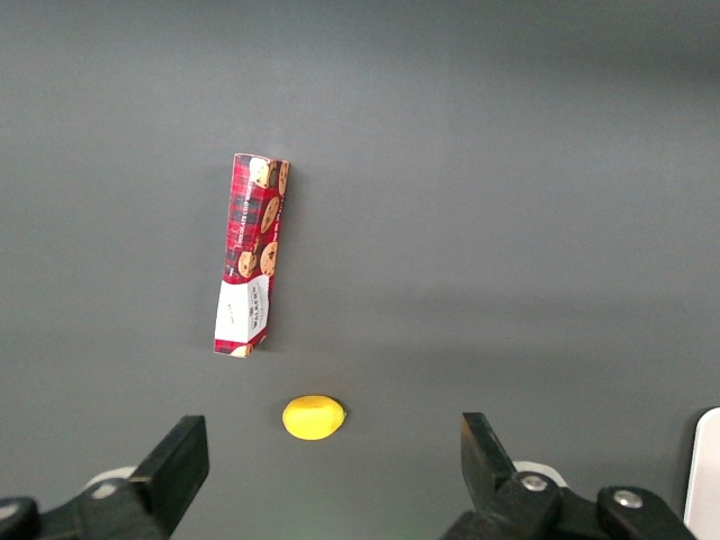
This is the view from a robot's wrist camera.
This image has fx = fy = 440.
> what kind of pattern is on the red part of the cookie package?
plaid, with pictures of cookies
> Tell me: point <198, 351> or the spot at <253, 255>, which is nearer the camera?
the spot at <253, 255>
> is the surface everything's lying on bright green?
no, the surface is gray.
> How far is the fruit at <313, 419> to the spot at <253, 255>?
0.227 m
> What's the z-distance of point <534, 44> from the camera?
0.511 m
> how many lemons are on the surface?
there is one lemon.
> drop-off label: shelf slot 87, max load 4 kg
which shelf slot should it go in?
slot 87
